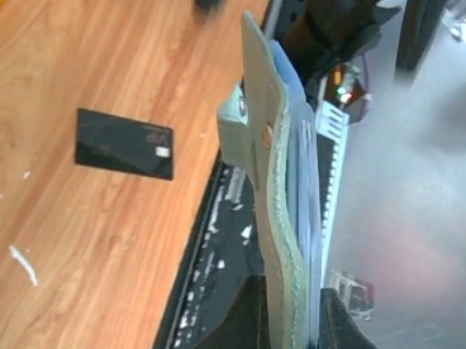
Input: What would a ruler say the black credit card at (x=125, y=146) is, lengthwise?
Output: 0.083 metres
Input: So how far away from us is the black credit card at (x=125, y=146) in this picture?
Output: 0.472 metres
